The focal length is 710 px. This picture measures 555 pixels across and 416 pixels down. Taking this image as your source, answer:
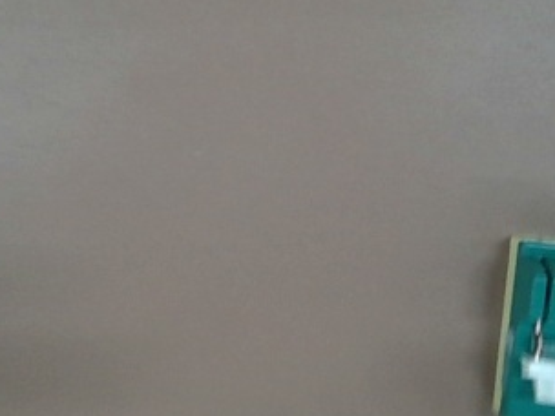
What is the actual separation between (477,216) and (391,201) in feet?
0.190

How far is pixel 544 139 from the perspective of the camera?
48.5 centimetres

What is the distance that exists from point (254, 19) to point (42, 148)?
0.173 meters

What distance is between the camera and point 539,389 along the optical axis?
0.455m

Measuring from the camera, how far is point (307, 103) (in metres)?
0.484

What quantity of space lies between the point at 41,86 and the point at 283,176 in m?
0.182

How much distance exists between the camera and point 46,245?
494mm

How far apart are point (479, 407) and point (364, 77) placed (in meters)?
0.240

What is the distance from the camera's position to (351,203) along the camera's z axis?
0.490 metres

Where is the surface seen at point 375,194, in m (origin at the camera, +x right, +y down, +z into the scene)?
(0.065, -0.009, 0.489)

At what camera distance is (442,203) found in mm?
489

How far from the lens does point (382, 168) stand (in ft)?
1.599

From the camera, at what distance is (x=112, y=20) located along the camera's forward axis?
1.575 feet

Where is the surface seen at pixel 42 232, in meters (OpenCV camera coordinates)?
(-0.168, 0.018, 0.494)

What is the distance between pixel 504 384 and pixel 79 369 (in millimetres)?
292

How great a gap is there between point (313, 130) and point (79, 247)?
184mm

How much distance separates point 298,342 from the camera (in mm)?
498

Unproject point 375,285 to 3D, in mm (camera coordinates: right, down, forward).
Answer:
(66, 53, 494)
